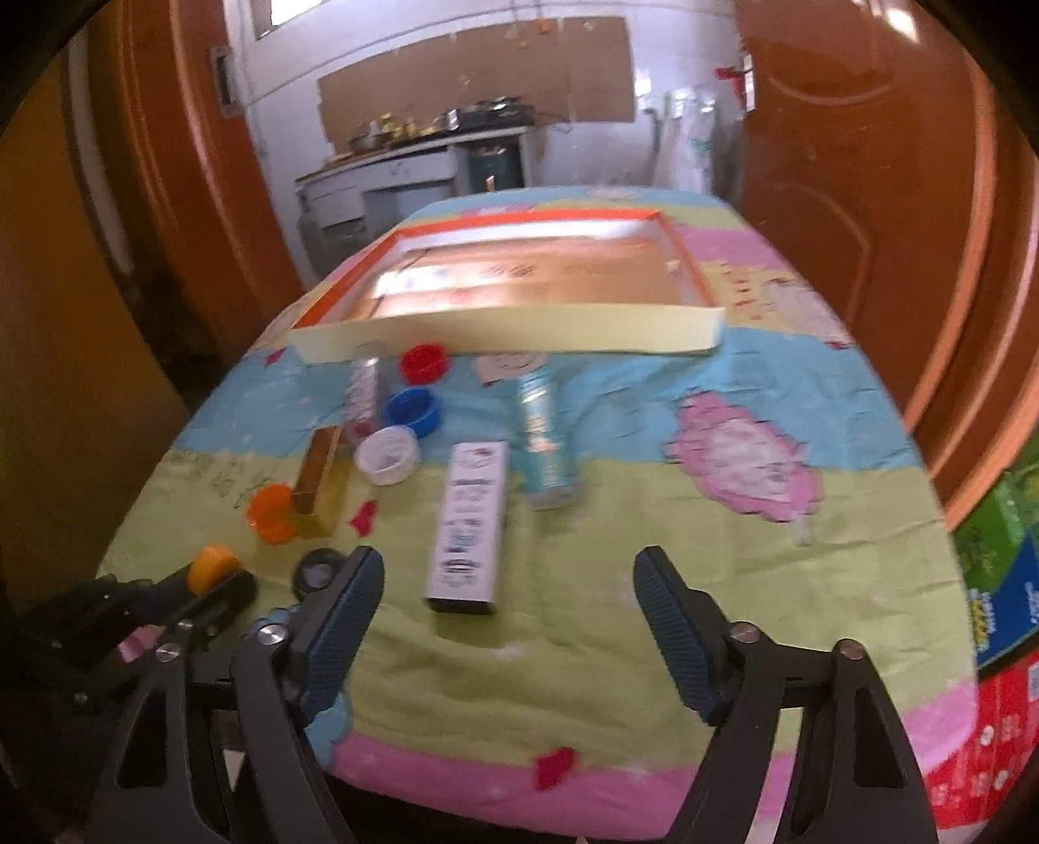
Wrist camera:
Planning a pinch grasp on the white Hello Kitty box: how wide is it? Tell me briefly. Side to side, the width of the white Hello Kitty box is about 2.7 cm.
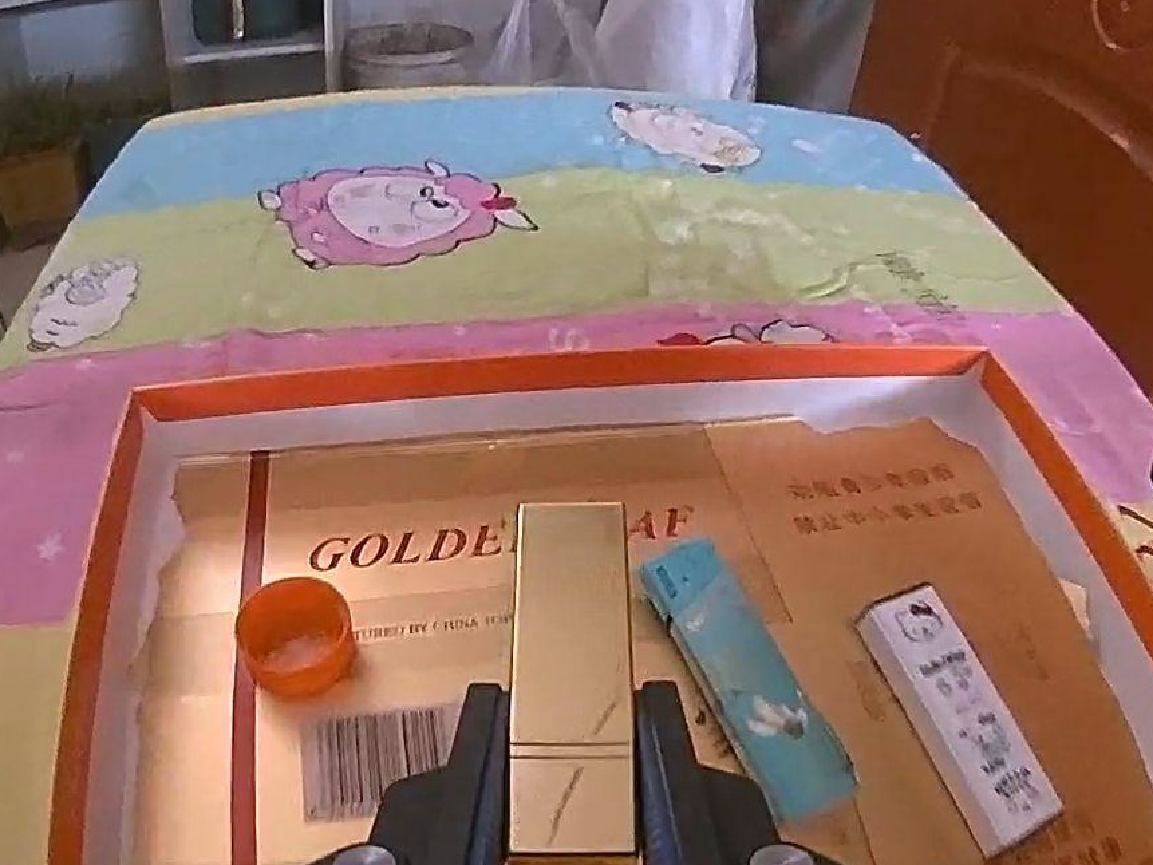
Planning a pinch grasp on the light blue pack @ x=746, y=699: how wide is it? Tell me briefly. Side to side, the width of the light blue pack @ x=746, y=699 is about 2.2 cm.
